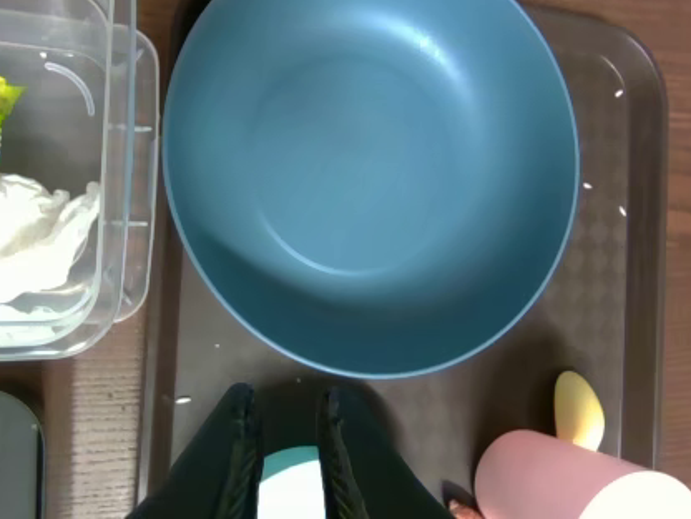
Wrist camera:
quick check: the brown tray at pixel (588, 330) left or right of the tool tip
Right.
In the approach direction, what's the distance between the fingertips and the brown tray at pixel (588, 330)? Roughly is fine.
19 cm.
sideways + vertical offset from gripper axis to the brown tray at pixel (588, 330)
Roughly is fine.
Right by 18 cm; down by 13 cm.
